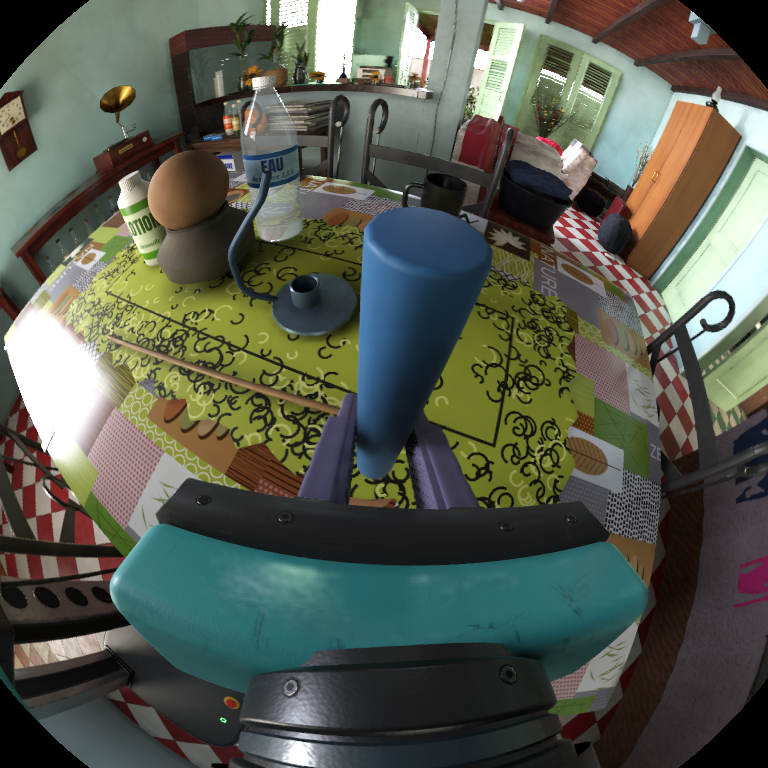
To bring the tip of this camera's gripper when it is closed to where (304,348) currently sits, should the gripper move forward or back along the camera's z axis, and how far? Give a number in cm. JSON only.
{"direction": "forward", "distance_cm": 15.4}

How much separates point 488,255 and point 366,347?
1.72 inches

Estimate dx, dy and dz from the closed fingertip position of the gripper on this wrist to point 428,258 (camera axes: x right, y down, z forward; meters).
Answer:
(0.011, -0.045, -0.153)

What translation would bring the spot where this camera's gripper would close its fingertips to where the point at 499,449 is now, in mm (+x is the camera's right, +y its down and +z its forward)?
(137, 57, 111)

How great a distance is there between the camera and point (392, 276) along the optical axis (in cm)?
5.7

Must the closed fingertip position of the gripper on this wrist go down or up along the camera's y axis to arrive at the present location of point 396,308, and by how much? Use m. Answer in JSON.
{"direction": "up", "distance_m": 0.037}

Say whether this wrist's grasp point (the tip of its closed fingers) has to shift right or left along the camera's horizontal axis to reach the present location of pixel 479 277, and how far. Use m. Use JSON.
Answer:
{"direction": "right", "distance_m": 0.022}

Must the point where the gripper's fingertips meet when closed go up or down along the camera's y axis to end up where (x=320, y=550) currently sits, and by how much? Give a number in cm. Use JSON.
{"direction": "down", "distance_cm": 1.7}

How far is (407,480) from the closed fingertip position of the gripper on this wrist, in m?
0.12

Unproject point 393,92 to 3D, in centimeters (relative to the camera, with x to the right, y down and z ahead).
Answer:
(5.6, -171.6, 110.3)

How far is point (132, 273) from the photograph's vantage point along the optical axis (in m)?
0.42

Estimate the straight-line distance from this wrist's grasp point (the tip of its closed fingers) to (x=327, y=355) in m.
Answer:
0.18

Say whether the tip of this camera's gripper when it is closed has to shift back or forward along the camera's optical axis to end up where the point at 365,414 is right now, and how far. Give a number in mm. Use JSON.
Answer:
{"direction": "back", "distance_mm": 83}

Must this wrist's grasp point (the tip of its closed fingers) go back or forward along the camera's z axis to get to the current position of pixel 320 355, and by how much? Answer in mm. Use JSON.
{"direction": "forward", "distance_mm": 151}

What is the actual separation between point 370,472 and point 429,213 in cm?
18.3

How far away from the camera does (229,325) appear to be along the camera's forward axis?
0.37 meters

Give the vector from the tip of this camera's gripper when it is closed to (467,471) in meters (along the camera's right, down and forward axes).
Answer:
(0.094, 0.077, 0.096)

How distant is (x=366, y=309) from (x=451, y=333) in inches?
0.88

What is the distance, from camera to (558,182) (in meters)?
1.02

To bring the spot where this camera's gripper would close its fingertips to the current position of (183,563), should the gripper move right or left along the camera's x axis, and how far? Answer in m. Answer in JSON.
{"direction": "left", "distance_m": 0.040}
